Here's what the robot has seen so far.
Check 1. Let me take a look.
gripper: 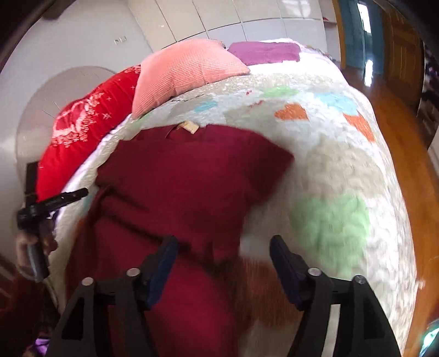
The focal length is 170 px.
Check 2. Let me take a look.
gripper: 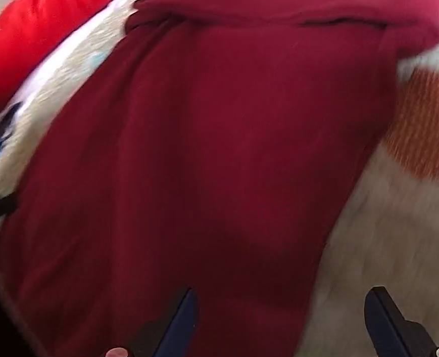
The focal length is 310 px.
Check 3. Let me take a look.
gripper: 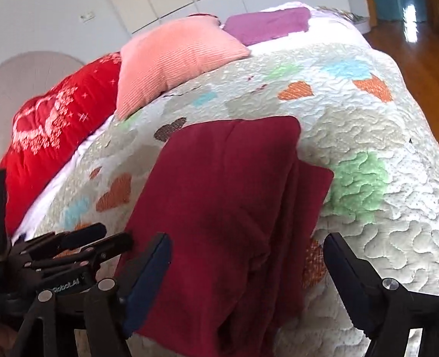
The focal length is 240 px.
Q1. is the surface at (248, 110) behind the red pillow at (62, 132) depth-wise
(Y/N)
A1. N

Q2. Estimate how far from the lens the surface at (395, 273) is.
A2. 138 millimeters

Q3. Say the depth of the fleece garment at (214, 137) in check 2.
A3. 189 millimeters

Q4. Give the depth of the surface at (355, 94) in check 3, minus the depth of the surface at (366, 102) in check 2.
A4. 142 millimeters

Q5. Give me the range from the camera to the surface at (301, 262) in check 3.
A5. 174 millimeters

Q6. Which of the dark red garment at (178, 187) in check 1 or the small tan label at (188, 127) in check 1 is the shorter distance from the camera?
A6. The dark red garment

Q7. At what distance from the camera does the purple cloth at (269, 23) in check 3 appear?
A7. 688 millimeters

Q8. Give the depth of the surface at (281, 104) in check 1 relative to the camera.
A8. 280 millimeters

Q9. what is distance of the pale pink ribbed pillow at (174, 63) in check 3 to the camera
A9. 575 millimeters

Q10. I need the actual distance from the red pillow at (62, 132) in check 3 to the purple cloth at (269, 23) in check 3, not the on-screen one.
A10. 784 millimeters

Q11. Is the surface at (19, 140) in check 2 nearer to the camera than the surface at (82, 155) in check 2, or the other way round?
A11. The surface at (82, 155) in check 2

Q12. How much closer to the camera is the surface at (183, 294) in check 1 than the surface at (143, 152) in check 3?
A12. 312 millimeters

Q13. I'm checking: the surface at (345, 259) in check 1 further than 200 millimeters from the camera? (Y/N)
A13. N

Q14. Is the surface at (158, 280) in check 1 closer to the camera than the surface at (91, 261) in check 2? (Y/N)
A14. Y

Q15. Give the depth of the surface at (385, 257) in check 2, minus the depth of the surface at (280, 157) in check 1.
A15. -83 millimeters

